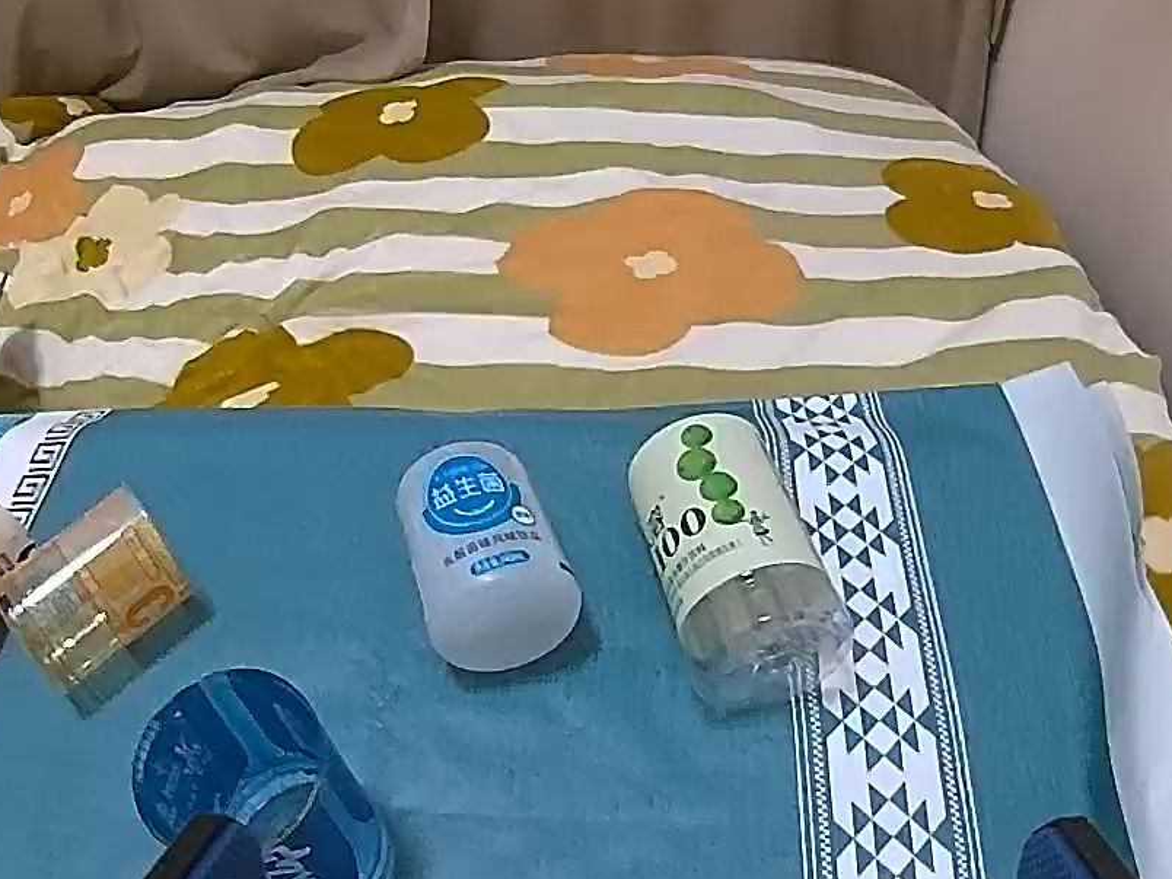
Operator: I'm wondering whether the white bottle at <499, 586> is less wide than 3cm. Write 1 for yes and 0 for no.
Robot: 0
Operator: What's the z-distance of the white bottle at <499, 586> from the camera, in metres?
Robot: Roughly 0.315m.
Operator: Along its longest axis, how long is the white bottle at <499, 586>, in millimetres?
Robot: I'd guess 90mm.
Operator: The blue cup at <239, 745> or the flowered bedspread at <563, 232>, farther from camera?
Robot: The flowered bedspread is deeper.
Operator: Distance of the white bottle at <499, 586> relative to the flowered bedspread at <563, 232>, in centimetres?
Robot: 65.2cm or so.
